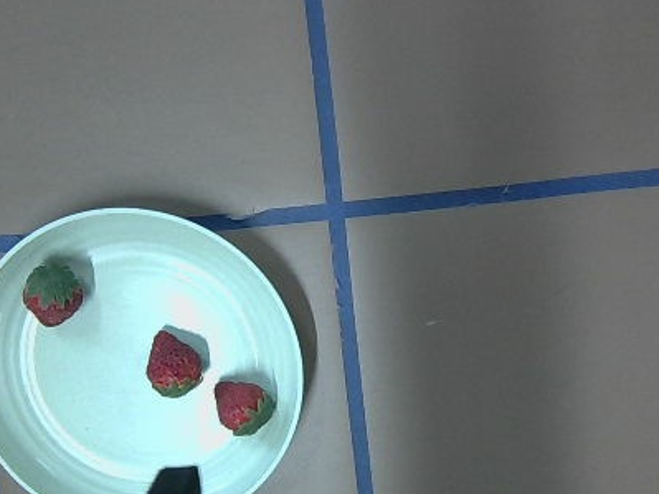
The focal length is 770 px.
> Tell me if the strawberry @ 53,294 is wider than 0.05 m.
no
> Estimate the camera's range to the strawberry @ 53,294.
0.436 m
